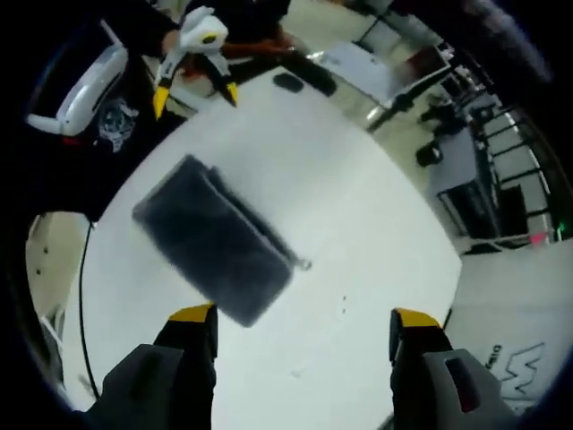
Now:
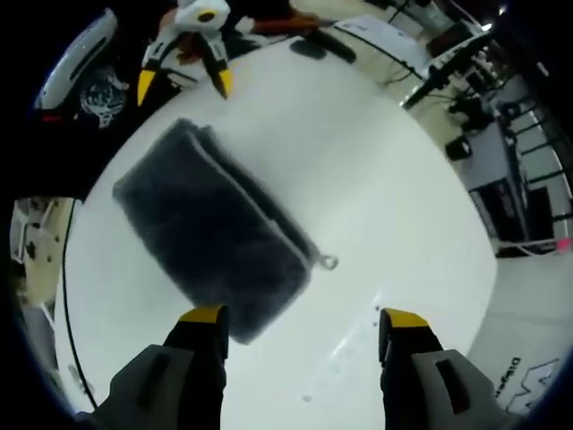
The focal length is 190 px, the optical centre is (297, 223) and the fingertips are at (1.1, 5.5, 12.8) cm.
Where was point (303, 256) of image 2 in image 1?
[287, 261]
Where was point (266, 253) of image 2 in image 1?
[260, 260]
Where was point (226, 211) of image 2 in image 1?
[230, 231]
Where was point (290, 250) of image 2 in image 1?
[277, 258]
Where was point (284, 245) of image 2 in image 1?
[273, 254]
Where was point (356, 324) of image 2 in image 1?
[333, 314]
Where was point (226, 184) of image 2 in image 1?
[229, 210]
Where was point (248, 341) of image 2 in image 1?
[249, 325]
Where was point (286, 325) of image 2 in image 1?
[275, 314]
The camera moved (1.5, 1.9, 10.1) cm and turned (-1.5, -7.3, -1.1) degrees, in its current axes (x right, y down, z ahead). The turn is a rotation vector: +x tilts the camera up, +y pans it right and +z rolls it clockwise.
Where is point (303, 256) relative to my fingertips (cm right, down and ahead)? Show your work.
Same point in image 1: (287, 261)
Lens distortion: small
With the camera's turn undone = (287, 261) rotated by (1.5, 7.3, 1.1) degrees = (311, 256)
Disparity in x = 311 - 303 = 8 px, too small to triangulate
Depth ≈ 24.9 cm
Right of the camera = (x - centre x) × depth / focal length = (303 - 297) × 24.9 / 190 = 0.8 cm
Down from the camera = (y - centre y) × depth / focal length = (256 - 223) × 24.9 / 190 = 4.3 cm
Offset = (right, down, depth) - fingertips = (0.8, 4.3, 24.9) - (1.1, 5.5, 12.8) = (-0.3, -1.2, 12.1) cm
Is that point where the fingertips would close? no
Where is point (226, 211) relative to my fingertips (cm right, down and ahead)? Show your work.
Same point in image 1: (230, 231)
Lens distortion: small
With the camera's turn undone = (230, 231) rotated by (1.5, 7.3, 1.1) degrees = (256, 225)
Disparity in x = 256 - 226 = 30 px
Pixels from centre = 256 - 297 = -41 px
Depth = (focal length × move right - pixels from centre × move ahead) / disparity = (190 × 1.5 - (-41) × 10.1) / 30 = (285 - (-414.1)) / 30 = 699.1 / 30 = 23.3 cm
Right of the camera ≈ -9.3 cm
Down from the camera ≈ -1.6 cm
Offset = (right, down, depth) - fingertips = (-9.3, -1.6, 23.3) - (1.1, 5.5, 12.8) = (-10.4, -7.1, 10.5) cm
Is that point where the fingertips would close? no
